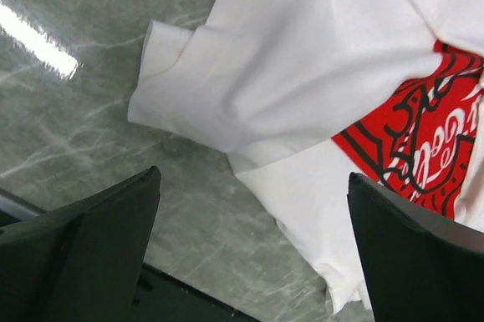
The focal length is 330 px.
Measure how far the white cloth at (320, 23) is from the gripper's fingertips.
176 mm

